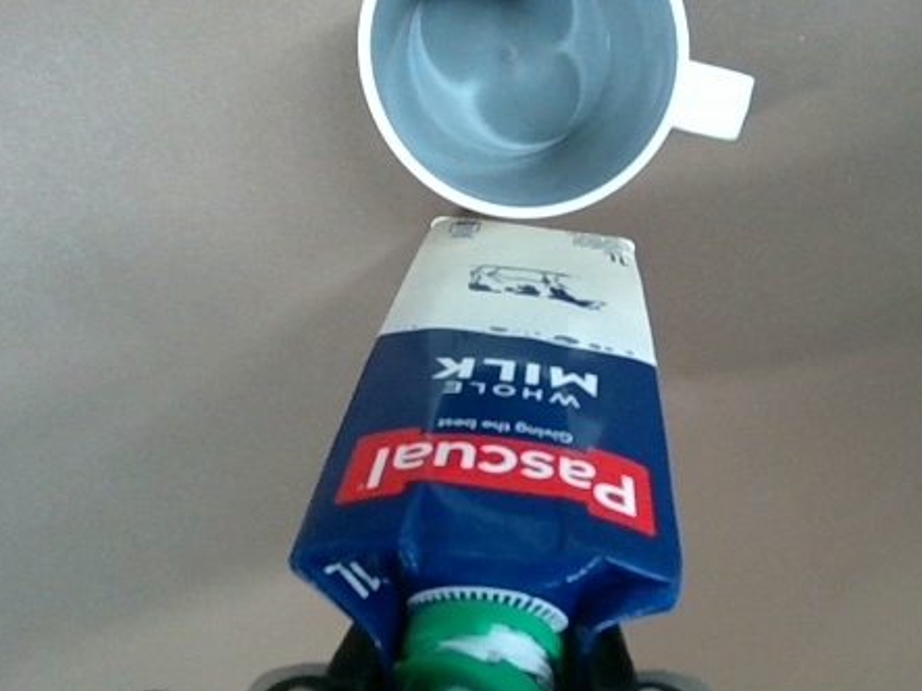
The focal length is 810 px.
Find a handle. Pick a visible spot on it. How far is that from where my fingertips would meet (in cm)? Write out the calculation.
Where the fingertips would meet: pixel (490, 663), depth ~ 16.4 cm
Handle: pixel (712, 94), depth ~ 21.7 cm
Ahead = object depth - fingertip depth = 21.7 - 16.4 = 5.3 cm
Right of the fingertips ~ 5.7 cm
Down from the fingertips ~ -13.3 cm
Straight-line distance = sqrt(ahead**2 + right**2 + down**2) = sqrt(5.3**2 + 5.7**2 + (-13.3)**2) = 15.4 cm
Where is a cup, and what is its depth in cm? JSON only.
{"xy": [527, 73], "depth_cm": 28.9}
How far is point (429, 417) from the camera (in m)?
0.155
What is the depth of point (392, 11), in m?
0.227
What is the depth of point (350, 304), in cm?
31.9
